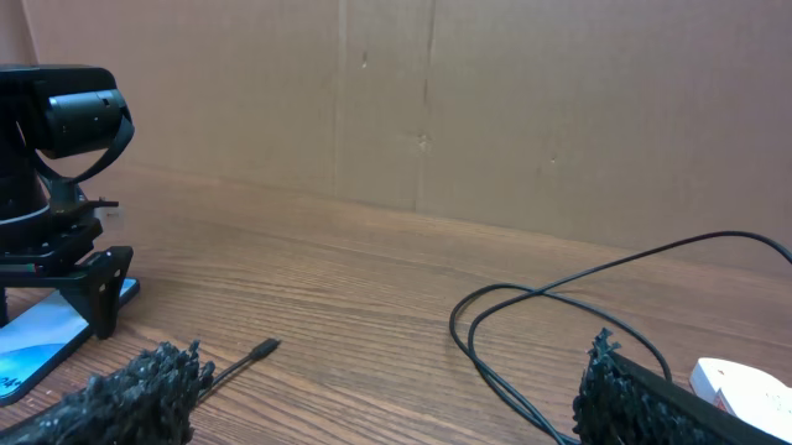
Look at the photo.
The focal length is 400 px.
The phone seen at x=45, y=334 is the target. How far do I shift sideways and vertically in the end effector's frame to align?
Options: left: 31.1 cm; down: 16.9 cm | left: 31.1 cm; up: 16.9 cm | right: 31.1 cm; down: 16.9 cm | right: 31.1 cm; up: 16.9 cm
left: 31.1 cm; down: 16.9 cm
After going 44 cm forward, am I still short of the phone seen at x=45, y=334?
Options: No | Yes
No
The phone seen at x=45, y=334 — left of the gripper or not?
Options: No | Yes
Yes
